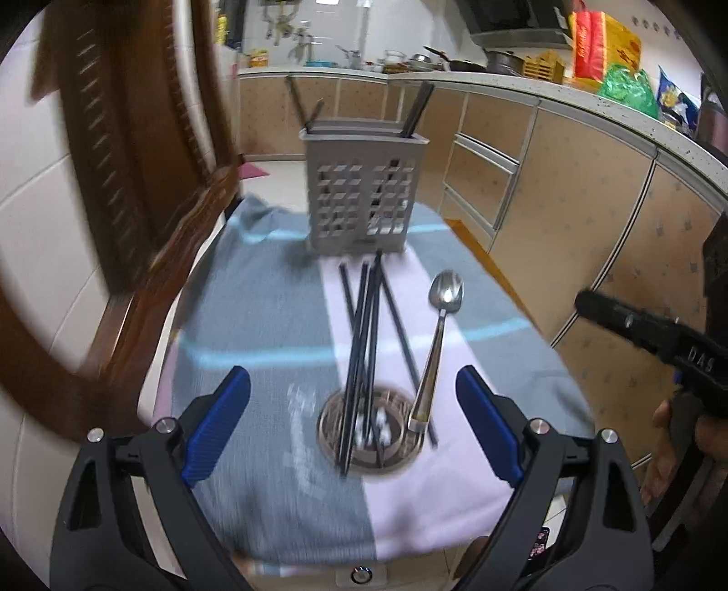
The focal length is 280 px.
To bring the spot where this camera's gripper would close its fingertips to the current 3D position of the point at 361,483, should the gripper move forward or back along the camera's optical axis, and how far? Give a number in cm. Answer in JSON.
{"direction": "forward", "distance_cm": 3.4}

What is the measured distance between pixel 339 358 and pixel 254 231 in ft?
0.82

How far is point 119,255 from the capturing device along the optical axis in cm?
13.3

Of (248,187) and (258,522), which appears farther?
(248,187)

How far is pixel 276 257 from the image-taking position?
35.6cm

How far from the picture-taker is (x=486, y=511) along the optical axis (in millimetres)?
142

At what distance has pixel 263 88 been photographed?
1.61 meters

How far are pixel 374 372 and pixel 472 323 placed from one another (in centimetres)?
12.7

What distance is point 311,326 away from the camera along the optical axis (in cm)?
27.5

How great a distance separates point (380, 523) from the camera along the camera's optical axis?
14.3cm

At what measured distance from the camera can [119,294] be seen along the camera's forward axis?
14.2cm

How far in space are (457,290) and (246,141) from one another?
222.7 cm

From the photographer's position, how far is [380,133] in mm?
327

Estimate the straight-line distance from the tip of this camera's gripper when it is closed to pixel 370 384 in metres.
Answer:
0.11

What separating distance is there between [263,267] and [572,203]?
27.30 inches

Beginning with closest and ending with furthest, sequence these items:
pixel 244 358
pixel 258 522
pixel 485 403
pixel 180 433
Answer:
pixel 180 433 → pixel 485 403 → pixel 258 522 → pixel 244 358

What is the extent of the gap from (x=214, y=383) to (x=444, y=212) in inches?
45.84

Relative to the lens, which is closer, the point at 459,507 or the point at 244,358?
the point at 459,507

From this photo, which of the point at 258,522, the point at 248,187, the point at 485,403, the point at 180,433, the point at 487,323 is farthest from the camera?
the point at 248,187

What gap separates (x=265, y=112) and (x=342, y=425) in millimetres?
2260

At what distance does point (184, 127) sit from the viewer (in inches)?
8.32

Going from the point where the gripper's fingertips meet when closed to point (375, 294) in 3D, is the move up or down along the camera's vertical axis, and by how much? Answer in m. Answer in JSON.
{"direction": "up", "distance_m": 0.033}

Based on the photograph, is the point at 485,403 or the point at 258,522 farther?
the point at 258,522

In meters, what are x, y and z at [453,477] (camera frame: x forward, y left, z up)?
(0.166, -0.075, -0.137)

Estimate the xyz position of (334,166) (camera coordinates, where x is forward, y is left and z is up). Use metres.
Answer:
(0.289, 0.021, 0.141)

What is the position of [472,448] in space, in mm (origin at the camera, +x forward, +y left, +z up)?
(182, -95, -123)

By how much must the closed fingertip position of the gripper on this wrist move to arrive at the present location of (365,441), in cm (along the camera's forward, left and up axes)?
(6.0, -1.0, -7.7)
